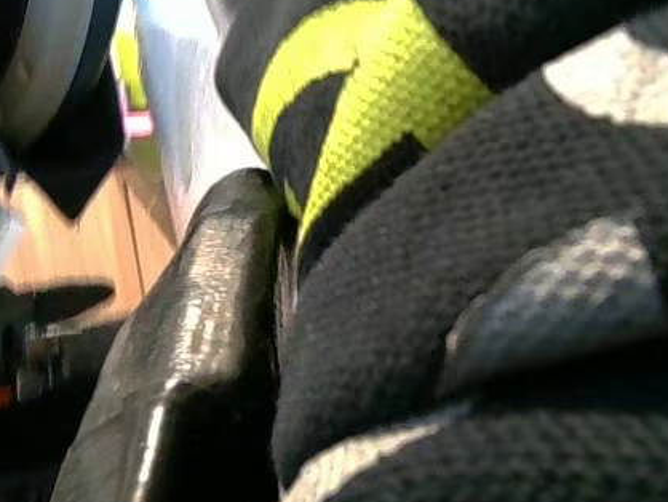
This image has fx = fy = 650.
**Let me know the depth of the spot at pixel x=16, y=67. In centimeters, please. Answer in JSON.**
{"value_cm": 35.3}

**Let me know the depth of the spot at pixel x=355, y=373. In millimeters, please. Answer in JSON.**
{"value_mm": 61}

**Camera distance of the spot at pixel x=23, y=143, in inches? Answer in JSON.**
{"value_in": 14.4}

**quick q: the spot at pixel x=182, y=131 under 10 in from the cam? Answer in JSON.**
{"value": false}

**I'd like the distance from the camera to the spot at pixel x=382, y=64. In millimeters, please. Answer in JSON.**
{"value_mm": 59}

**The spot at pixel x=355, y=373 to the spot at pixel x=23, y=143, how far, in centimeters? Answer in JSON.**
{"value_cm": 36.0}

